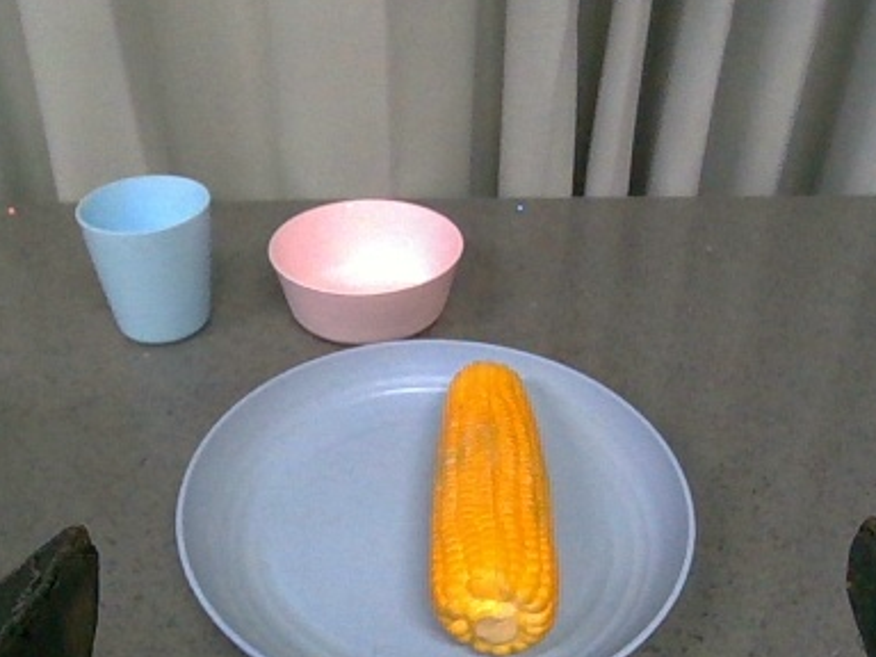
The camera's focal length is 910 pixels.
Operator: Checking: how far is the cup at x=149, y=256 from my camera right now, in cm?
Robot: Roughly 51 centimeters.
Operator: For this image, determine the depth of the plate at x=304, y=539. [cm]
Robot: Roughly 41 centimeters.
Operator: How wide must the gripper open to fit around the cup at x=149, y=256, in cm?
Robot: Something like 7 centimeters.
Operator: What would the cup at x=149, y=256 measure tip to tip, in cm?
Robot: I'd say 10 centimeters.
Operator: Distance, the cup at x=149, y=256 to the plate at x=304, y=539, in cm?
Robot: Somewhere around 19 centimeters.
